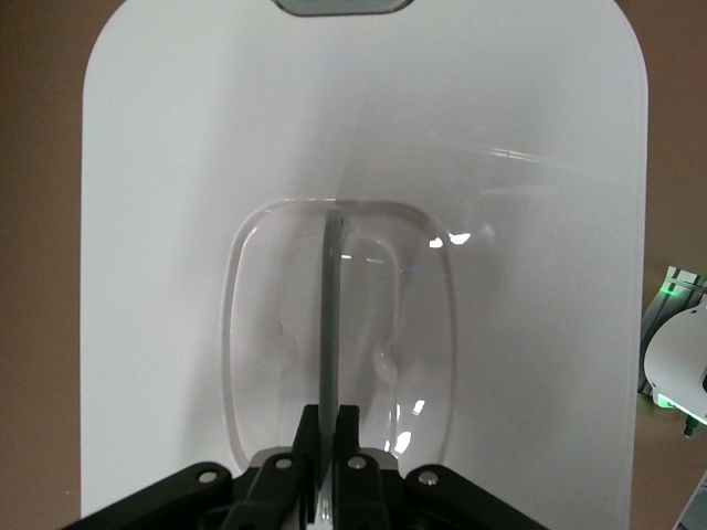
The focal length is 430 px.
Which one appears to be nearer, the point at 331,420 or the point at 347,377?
the point at 331,420

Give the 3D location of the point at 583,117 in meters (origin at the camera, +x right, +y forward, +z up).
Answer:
(0.096, 0.180, 0.065)

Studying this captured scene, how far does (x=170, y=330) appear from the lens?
0.19m

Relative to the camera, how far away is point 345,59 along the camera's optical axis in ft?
0.61

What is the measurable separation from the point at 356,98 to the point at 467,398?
145 millimetres

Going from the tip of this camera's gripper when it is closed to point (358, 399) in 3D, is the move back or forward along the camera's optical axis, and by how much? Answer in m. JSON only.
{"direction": "forward", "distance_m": 0.029}

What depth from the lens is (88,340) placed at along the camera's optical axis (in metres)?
0.18

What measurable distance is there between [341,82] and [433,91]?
0.133ft

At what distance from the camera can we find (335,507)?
0.09 metres

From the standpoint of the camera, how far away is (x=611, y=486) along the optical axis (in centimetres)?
18.6

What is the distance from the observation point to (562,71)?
0.586 ft

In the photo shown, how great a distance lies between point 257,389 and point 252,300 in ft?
0.13

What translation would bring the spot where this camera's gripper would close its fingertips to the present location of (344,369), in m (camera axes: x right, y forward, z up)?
(0.005, 0.028, 0.017)

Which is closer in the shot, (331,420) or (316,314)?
(331,420)

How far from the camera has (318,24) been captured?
0.19 metres

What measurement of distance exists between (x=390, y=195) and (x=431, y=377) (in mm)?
86

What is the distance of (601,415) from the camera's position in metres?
0.19

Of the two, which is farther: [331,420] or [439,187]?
[439,187]

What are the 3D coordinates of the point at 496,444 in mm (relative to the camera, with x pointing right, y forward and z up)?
(64, 196, -80)

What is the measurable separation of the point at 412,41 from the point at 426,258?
0.10 m

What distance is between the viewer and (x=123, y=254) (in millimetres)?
184

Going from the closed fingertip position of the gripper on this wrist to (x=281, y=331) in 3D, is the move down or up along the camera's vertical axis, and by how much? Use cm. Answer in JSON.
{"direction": "up", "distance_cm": 3.4}

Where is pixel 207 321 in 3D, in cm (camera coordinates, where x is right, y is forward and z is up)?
(-6.8, 19.5, -2.4)

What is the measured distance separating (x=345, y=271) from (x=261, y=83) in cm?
9.1

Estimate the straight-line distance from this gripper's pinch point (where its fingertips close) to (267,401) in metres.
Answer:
0.04
